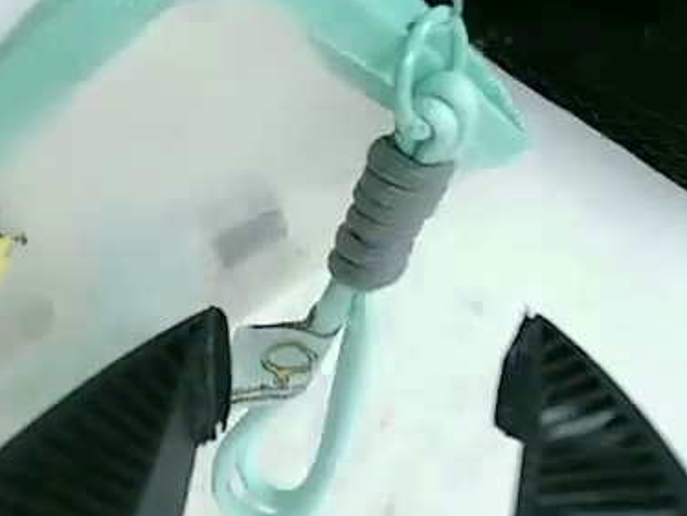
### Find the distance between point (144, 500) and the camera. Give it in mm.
95mm.

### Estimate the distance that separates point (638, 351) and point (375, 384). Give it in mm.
144mm.

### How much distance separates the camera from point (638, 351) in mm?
423mm.

